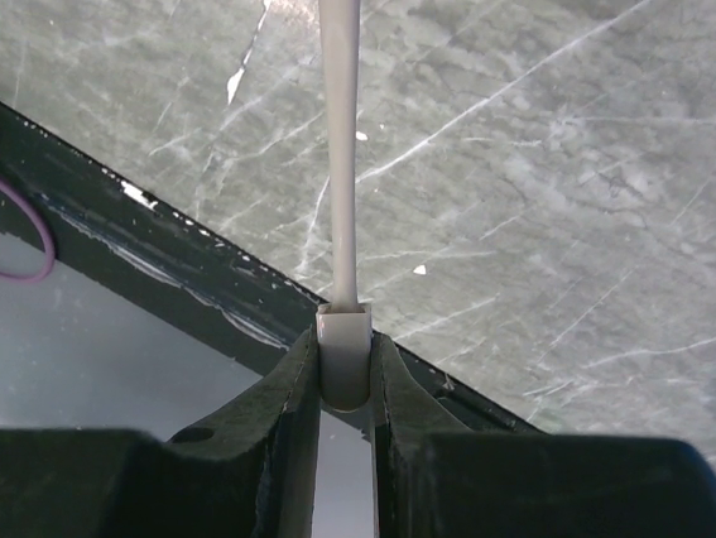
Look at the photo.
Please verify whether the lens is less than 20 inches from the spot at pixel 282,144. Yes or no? Yes
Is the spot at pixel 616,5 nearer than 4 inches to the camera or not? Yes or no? No
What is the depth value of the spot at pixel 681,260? The camera is 12.4 inches from the spot at pixel 681,260.
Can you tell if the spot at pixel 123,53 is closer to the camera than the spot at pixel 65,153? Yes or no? Yes
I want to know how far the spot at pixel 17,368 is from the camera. 22.2 inches from the camera.
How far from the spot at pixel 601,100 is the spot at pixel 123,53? Around 11.7 inches, point to point.
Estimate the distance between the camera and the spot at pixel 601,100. That's 10.8 inches.
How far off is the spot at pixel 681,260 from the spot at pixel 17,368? It comes to 25.9 inches.
